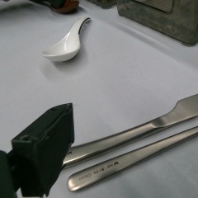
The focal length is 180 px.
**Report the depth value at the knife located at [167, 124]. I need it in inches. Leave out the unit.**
5.6

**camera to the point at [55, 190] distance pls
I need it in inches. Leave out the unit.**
5.2

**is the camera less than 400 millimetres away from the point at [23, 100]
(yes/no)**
yes

